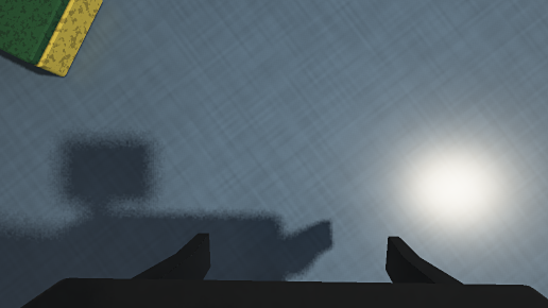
- In the wrist camera image, what side-to-side and up-down translation aligns the tool tip with the sponge? (Unit: cm)
= 16.0 left / 12.9 up
- Is the gripper going to be short of the sponge even after moving 10 centimetres in the direction it points?
= no
